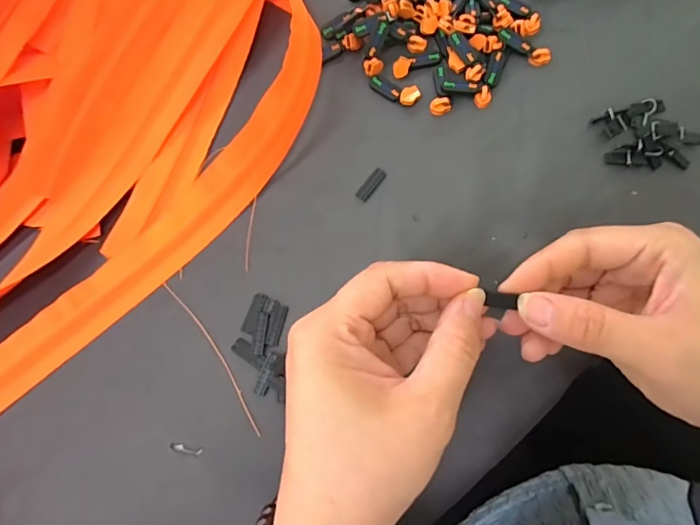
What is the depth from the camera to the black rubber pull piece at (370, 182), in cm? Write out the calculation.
Edges: (383, 169), (359, 199)
Physical span across the view: about 2.5 cm
Apparent span = sqrt((383 - 359)^2 + (199 - 169)^2) = 38 px
Focal length: about 430 px
Distance from the camera = focal length * physical span / apparent span = 430 * 2.5 / 38 = 28.3 cm
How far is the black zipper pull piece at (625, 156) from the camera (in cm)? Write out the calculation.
Edges: (603, 157), (645, 157)
Physical span across the view: about 2.7 cm
Apparent span = 645 - 603 = 42 px
Distance from the camera = focal length * physical span / apparent span = 430 * 2.7 / 42 = 27.6 cm
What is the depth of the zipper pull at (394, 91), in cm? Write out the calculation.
Edges: (368, 84), (421, 97)
Physical span across the view: about 3.7 cm
Apparent span = sqrt((421 - 368)^2 + (97 - 84)^2) = 55 px
Distance from the camera = focal length * physical span / apparent span = 430 * 3.7 / 55 = 28.9 cm
